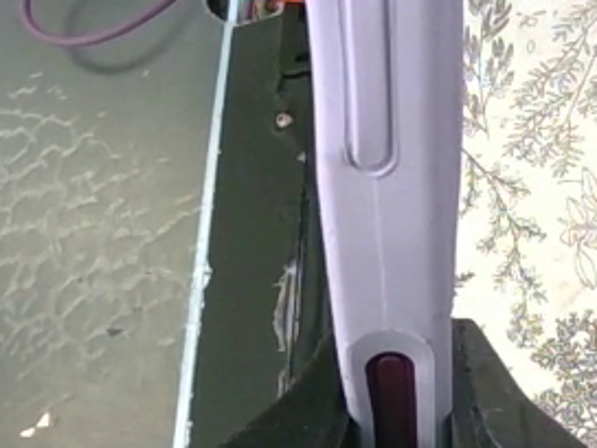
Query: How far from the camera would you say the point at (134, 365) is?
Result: 54.3 cm
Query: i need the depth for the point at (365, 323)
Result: 9.5 cm
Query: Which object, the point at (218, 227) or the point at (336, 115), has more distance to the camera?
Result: the point at (218, 227)
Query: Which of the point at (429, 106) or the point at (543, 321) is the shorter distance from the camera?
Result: the point at (429, 106)
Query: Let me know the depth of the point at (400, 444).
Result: 10.2 cm
